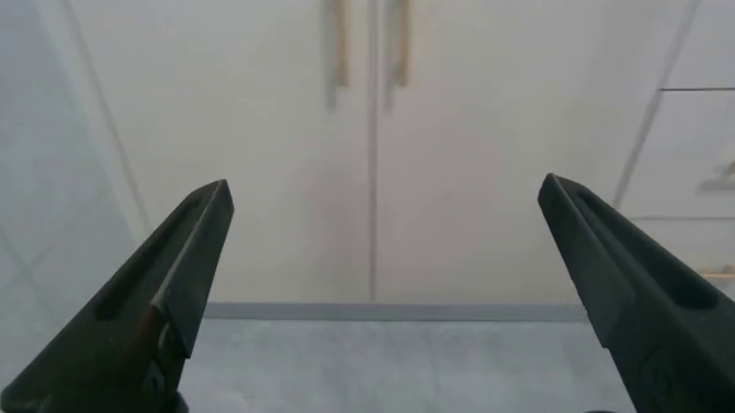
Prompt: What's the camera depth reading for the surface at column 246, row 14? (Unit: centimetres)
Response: 51.8 cm

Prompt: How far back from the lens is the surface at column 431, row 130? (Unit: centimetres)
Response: 60.5 cm

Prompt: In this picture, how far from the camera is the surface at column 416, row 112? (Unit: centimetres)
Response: 59.0 cm

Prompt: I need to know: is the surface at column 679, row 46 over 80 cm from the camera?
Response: No

